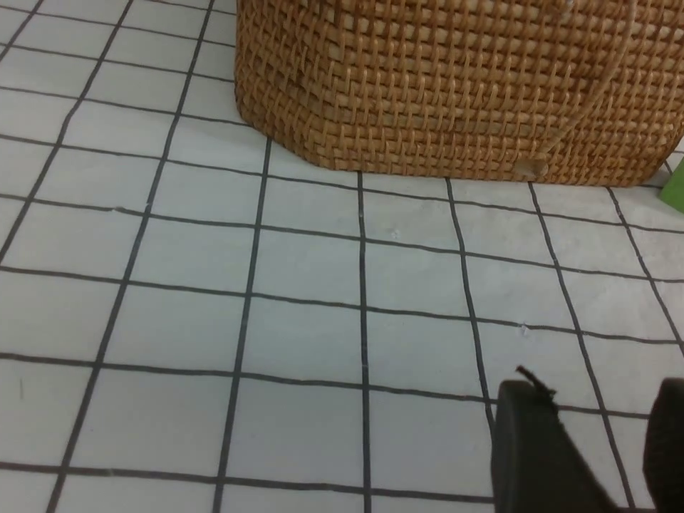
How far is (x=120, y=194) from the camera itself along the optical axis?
278mm

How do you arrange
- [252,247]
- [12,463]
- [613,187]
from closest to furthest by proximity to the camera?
[12,463]
[252,247]
[613,187]

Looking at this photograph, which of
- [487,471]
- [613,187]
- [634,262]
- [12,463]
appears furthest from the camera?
[613,187]

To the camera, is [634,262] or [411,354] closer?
[411,354]

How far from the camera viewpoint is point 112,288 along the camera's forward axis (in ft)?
0.795

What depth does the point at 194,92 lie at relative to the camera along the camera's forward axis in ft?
1.123

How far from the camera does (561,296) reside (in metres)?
0.286

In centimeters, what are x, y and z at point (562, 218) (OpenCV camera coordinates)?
(11.2, -1.9, 32.7)

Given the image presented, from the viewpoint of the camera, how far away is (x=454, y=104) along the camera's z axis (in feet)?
0.987

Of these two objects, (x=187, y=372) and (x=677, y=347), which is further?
(x=677, y=347)

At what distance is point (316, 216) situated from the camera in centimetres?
29.2

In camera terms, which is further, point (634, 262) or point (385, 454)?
point (634, 262)

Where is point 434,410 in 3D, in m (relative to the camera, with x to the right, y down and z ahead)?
(0.033, 0.056, 0.231)

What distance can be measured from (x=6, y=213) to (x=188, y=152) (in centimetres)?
8.4

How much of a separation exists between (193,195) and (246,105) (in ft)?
0.217

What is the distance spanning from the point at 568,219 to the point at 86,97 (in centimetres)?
24.8

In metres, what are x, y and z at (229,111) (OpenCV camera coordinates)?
(-0.059, -0.075, 0.336)

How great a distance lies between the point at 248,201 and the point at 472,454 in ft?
0.476

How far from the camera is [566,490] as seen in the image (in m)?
0.079

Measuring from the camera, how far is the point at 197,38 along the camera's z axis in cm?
38.0

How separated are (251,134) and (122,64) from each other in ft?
0.277

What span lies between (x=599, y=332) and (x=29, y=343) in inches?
8.78

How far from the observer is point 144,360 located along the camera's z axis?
8.78 inches
